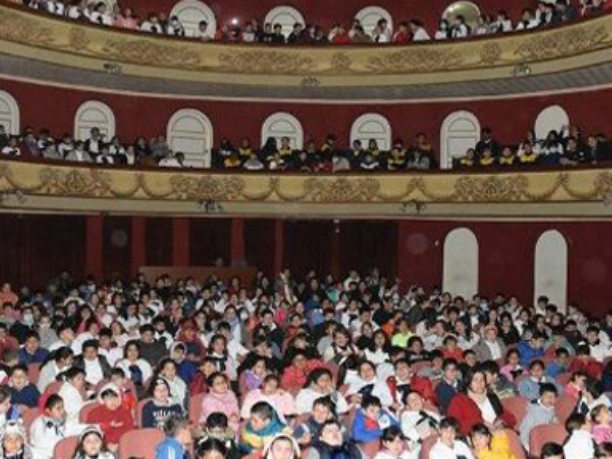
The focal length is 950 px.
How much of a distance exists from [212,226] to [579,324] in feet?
42.5

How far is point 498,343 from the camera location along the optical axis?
51.4ft

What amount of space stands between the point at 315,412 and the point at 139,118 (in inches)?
778

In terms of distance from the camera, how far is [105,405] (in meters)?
10.2

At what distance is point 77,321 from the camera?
1567cm

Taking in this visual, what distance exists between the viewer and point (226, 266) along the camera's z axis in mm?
28342

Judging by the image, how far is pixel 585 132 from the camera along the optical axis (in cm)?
2549

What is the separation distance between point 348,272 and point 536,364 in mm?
16744

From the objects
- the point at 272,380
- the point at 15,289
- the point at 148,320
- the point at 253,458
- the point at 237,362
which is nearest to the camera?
the point at 253,458

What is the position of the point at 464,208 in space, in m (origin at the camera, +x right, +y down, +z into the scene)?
(4.19, -0.54, 24.85)

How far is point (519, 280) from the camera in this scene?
86.7 ft

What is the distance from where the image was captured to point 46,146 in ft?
77.4

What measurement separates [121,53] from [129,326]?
10.8 meters

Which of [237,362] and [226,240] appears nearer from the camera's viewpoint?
[237,362]

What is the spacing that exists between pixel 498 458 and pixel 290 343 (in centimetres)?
579

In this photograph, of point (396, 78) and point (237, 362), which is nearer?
point (237, 362)

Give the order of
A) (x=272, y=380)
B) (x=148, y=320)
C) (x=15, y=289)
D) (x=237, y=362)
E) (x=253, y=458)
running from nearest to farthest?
(x=253, y=458)
(x=272, y=380)
(x=237, y=362)
(x=148, y=320)
(x=15, y=289)

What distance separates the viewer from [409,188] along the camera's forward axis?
25.3 meters

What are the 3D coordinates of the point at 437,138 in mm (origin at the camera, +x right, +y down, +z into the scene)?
(4010, -2752, 28678)

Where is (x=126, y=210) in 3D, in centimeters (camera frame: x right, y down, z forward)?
(-469, -50, 2482)

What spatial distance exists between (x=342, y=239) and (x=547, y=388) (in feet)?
60.3

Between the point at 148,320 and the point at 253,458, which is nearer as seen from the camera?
the point at 253,458

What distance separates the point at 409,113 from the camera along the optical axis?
28.9m
